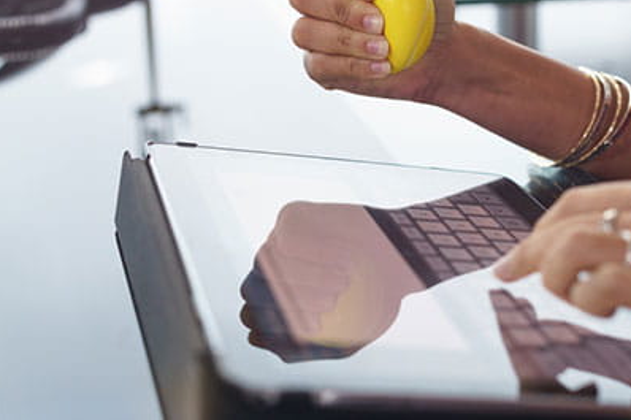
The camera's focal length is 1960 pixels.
camera range to the spot at pixel column 16, row 45	133.7 centimeters.
lens-to-tablet screen at column 384, row 282 distance	76.3 centimeters.
spatial distance the yellow stress ball at column 403, row 8 to the gold bangle bracelet at column 593, row 119	16.7 centimeters.
the yellow stress ball at column 403, row 8 vs the spot at pixel column 246, row 211 nearer camera	The spot at pixel column 246, row 211.
distance camera to the gold bangle bracelet at column 593, row 119	111.9 centimeters.
the spot at pixel column 184, row 251 camera depth	77.7 centimeters.
